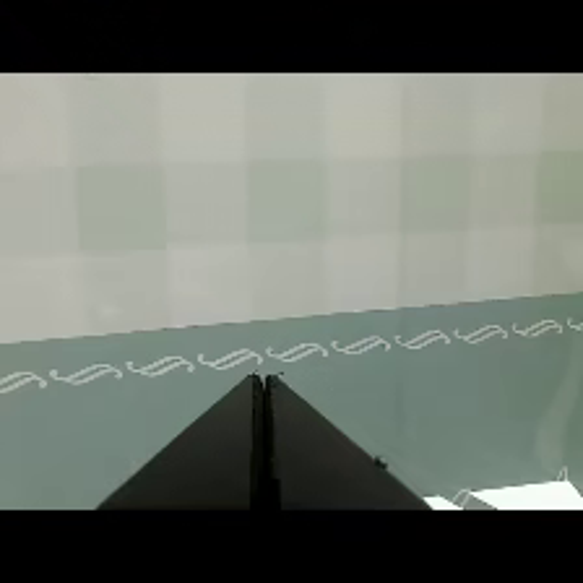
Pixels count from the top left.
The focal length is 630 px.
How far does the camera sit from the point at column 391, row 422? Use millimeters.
345
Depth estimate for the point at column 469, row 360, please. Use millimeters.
349
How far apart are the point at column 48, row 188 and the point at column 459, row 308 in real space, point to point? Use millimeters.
219
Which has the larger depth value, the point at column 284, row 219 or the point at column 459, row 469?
point at column 459, row 469
